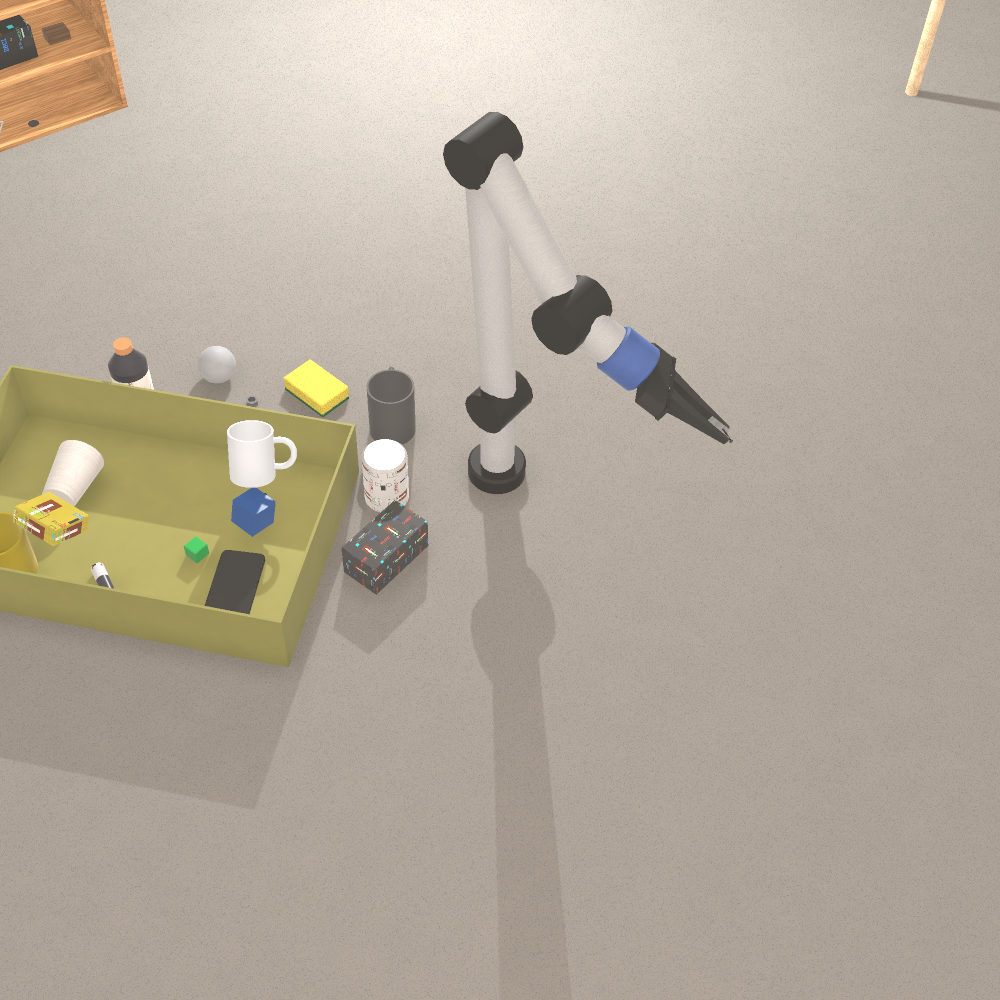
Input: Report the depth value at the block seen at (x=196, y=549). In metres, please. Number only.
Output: 2.20
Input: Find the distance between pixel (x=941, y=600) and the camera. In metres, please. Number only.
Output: 2.21
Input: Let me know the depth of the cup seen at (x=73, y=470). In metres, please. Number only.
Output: 2.24
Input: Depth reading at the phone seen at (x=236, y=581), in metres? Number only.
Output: 2.18
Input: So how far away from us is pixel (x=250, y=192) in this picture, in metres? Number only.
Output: 2.81
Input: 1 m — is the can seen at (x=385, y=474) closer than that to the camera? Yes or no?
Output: No
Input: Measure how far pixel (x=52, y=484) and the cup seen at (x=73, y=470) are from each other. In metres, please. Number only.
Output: 0.04
